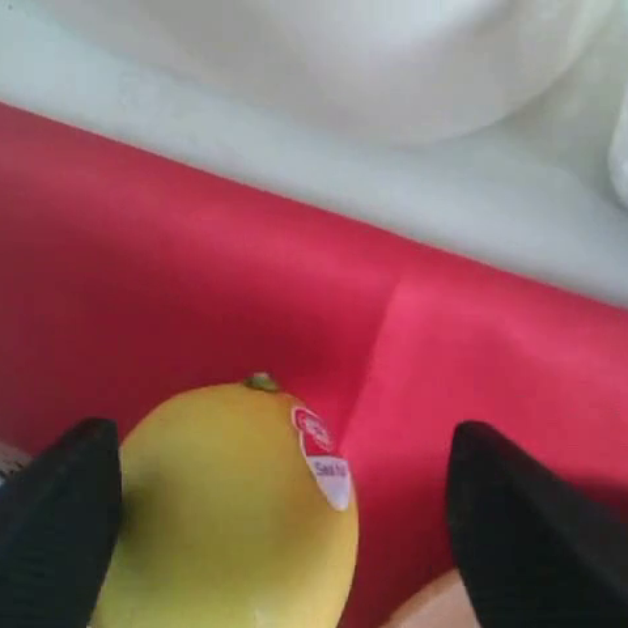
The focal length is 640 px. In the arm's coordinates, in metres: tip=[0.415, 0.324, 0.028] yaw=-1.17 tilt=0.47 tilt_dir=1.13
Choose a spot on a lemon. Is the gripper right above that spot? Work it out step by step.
Lemon: at (240, 530)
Going straight down, the gripper lands at: (293, 467)
Gap right in the image ≈ -0.006 m
Gap up in the image ≈ -0.009 m
Image right, in the arm's axes = (cos(yaw), sin(yaw)) = (cos(-1.17), sin(-1.17)) = (0.390, -0.921)
Image up, in the arm's axes = (-sin(yaw), cos(yaw)) = (0.921, 0.390)
Move = gap right × image right + gap up × image up = -0.006 × (0.390, -0.921) + (-0.009) × (0.921, 0.390) = (-0.011, 0.002) m
New position = tip + move = (0.415, 0.324) + (-0.011, 0.002) = (0.404, 0.326) m
Length of the move = √((-0.011)² + 0.002²) = 0.011 m
Lined up (within 0.02 m)? 0.011 < 0.02, so yes
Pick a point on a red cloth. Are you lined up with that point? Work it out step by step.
Red cloth: at (63, 275)
Going straight down, the gripper lands at: (293, 467)
Gap right in the image ≈ -0.079 m
Gap up in the image ≈ 0.036 m
Image right, in the arm's axes = (cos(yaw), sin(yaw)) = (cos(-1.17), sin(-1.17)) = (0.390, -0.921)
Image up, in the arm's axes = (-sin(yaw), cos(yaw)) = (0.921, 0.390)
Move = gap right × image right + gap up × image up = -0.079 × (0.390, -0.921) + 0.036 × (0.921, 0.390) = (0.002, 0.087) m
New position = tip + move = (0.415, 0.324) + (0.002, 0.087) = (0.417, 0.411) m
Length of the move = √(0.002² + 0.087²) = 0.087 m
Lined up (within 0.02 m)? 0.087 ≥ 0.02, so no
